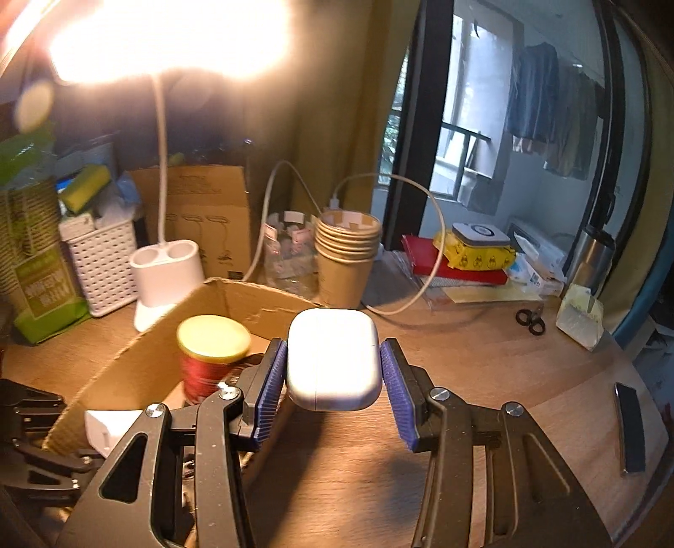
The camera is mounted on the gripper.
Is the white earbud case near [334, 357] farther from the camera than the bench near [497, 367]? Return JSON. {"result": false}
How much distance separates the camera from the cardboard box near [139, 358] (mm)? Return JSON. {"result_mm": 159}
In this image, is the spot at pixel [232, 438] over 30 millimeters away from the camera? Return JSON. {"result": true}
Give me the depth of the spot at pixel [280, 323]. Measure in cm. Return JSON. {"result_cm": 25.0}
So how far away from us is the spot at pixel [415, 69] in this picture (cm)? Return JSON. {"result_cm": 37.1}
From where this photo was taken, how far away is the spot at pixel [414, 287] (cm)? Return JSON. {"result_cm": 38.7}
